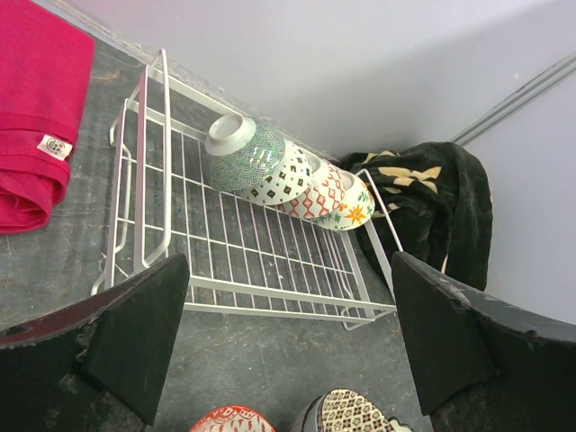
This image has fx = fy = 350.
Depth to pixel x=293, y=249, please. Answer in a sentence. Pixel x=293, y=249 lies at roughly 59.0cm from the camera.
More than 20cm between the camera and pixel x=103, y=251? yep
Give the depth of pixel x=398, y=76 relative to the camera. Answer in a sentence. The range from the camera to pixel x=398, y=76 is 72.3cm.
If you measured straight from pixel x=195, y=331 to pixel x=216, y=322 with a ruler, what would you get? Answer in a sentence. Taking depth into account, pixel x=195, y=331 and pixel x=216, y=322 are 3.0cm apart.
